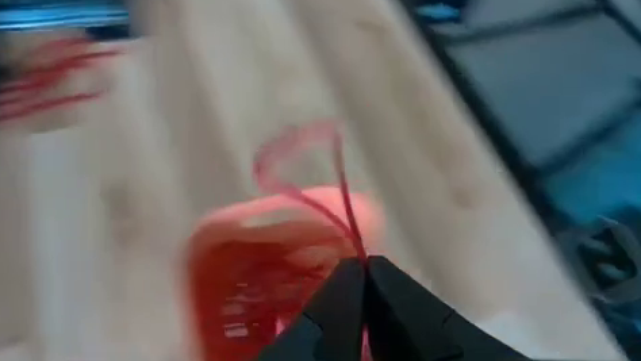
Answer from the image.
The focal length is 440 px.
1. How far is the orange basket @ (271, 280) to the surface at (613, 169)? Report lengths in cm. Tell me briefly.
approx 37.3 cm
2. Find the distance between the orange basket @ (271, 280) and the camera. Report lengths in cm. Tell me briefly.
Approximately 25.6 cm.
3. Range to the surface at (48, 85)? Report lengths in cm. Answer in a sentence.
I'd estimate 32.9 cm.
